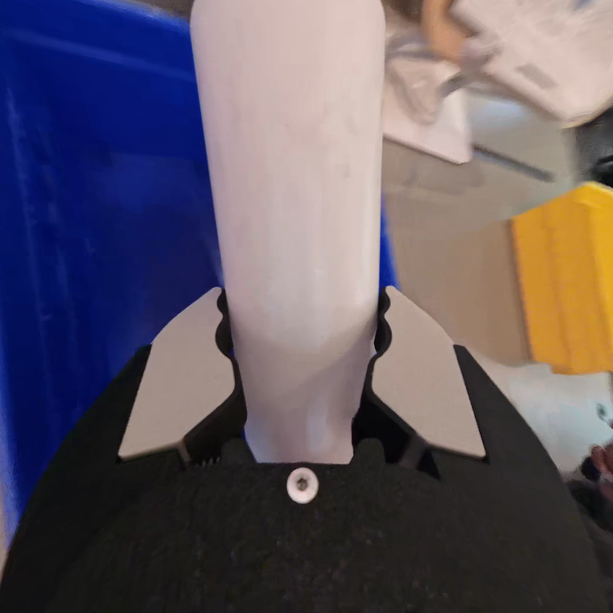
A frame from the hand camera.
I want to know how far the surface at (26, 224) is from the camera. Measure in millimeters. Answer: 122 millimeters.
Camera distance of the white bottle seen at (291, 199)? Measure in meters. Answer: 0.083 meters.
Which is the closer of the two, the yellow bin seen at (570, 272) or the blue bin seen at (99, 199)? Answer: The blue bin.
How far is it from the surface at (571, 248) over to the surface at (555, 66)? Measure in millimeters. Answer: 258 millimeters.
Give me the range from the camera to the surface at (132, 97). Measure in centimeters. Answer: 16.8 centimeters.
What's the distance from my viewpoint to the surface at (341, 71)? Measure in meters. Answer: 0.074 meters.
